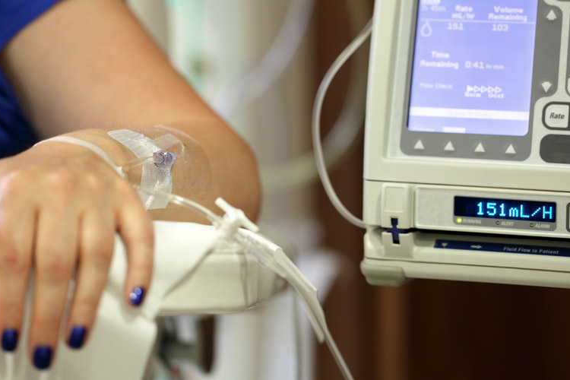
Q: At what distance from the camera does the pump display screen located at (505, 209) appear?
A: 0.729 m
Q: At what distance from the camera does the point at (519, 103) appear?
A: 0.733 m
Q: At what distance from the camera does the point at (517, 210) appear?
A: 0.726 m
